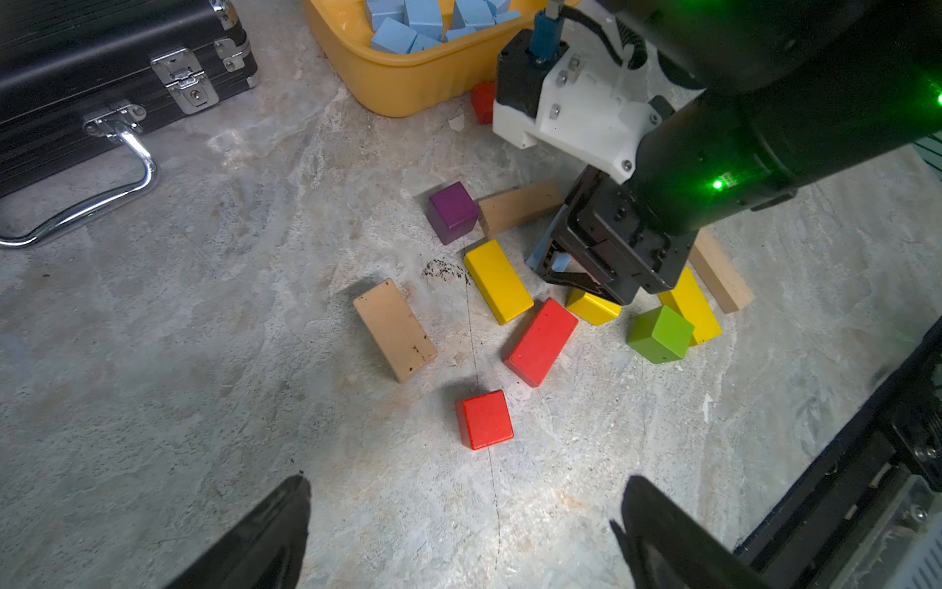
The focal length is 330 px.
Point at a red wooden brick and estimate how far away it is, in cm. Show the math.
Position in the image: (537, 350)
Opposite edges: (519, 376), (566, 310)
Size in pixels = sqrt((566 - 519)^2 + (376 - 310)^2) = 81 px
True size ≈ 6.2 cm
Distance from the camera = focal length * true size / size in pixels = 330 * 6.2 / 81 = 25.3 cm
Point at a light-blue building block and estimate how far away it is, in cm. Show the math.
Position in the image: (394, 40)
Opposite edges: (377, 30), (411, 47)
Size in pixels = sqrt((411 - 377)^2 + (47 - 30)^2) = 38 px
True size ≈ 3.1 cm
Distance from the camera = focal length * true size / size in pixels = 330 * 3.1 / 38 = 26.9 cm
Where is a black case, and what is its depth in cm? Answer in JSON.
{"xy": [80, 50], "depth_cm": 19.3}
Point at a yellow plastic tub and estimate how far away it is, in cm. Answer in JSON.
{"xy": [397, 84], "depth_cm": 25.8}
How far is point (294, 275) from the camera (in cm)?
24.3
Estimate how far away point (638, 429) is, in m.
0.258
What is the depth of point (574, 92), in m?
0.172
